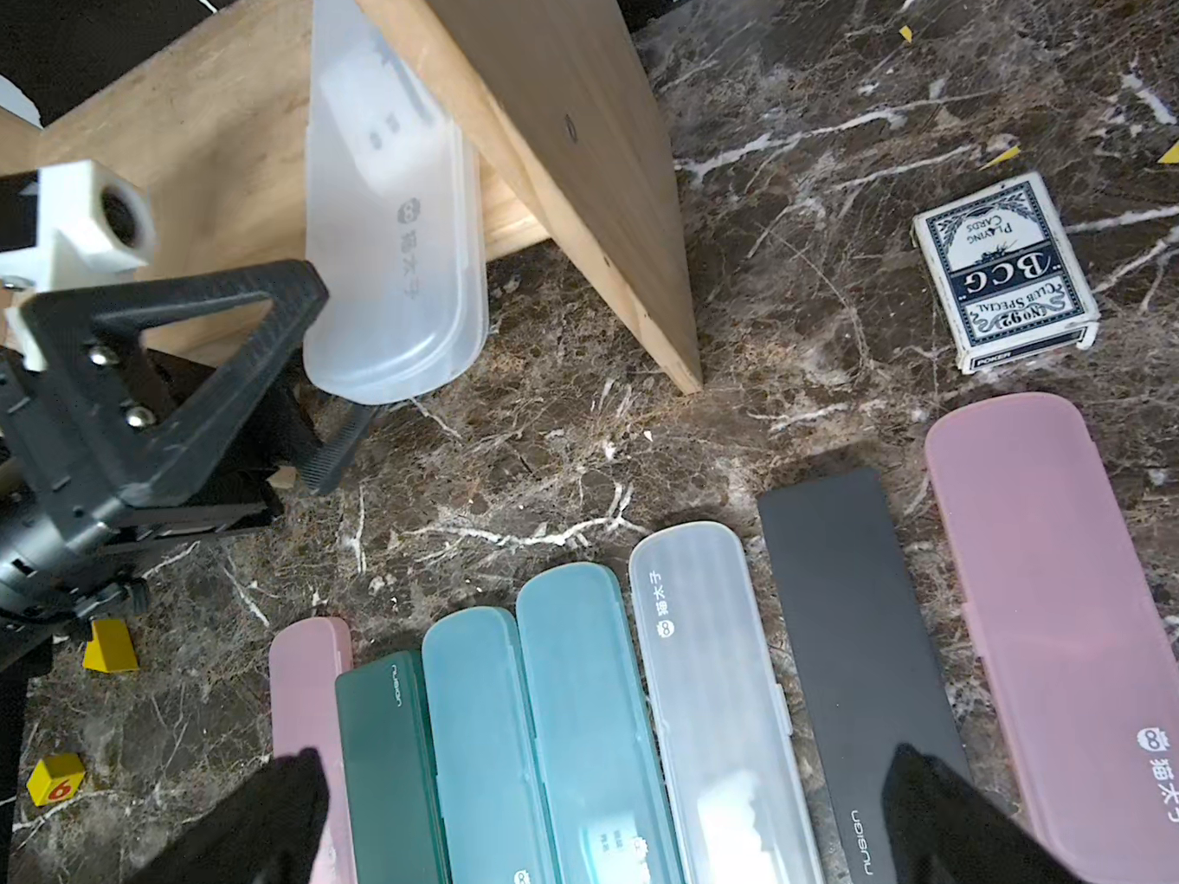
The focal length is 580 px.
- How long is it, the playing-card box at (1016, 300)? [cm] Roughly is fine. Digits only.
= 9
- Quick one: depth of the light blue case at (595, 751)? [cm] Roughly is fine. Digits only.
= 37
